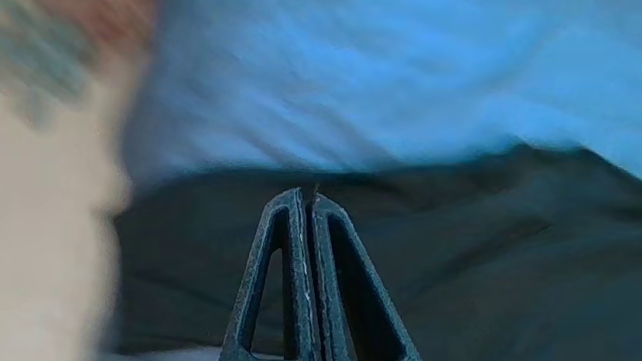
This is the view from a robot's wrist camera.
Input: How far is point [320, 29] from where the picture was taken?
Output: 51.5 cm.
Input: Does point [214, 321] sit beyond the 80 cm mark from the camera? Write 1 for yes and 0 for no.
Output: 0
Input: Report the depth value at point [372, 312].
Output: 9.6 cm.
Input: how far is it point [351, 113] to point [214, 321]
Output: 23.2 cm.
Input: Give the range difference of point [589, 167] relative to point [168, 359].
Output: 17.2 cm.
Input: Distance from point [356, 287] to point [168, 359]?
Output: 30.4 cm.
